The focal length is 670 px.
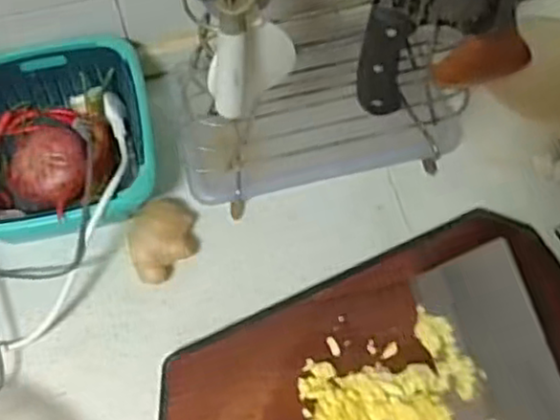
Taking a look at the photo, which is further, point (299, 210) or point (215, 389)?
point (299, 210)

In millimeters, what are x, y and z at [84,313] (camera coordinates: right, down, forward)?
(-185, 96, 631)

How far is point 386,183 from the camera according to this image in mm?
691

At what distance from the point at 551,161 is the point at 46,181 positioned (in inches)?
18.92

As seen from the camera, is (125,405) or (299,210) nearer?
(125,405)

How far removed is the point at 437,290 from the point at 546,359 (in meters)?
0.096

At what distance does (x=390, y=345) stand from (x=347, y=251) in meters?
0.103

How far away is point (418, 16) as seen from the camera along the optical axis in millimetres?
461

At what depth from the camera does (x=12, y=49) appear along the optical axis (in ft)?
2.153

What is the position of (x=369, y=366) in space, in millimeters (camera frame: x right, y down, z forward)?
(73, 131, 597)

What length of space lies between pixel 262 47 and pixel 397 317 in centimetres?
27.9

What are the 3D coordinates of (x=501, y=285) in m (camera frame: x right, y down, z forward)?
(0.159, 0.053, 0.518)

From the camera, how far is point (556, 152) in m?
0.653

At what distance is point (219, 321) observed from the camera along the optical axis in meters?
0.627

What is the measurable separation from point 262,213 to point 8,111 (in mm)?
297

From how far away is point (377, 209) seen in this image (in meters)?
0.681

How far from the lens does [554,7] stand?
83.6cm

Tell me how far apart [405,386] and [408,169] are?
219 millimetres

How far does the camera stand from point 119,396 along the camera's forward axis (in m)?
0.595

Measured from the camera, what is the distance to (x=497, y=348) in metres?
0.522
